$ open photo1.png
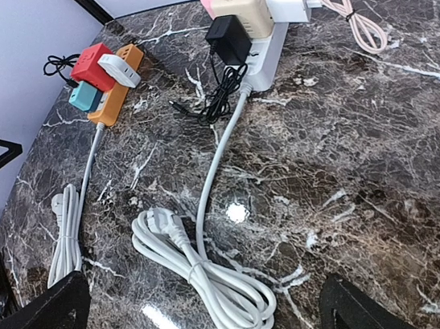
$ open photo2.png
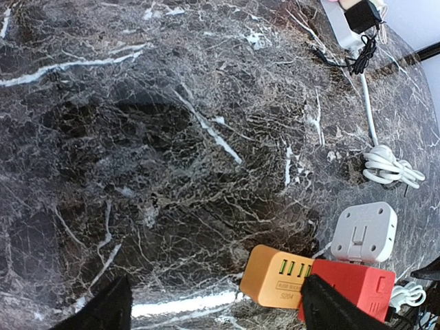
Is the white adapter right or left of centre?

Right.

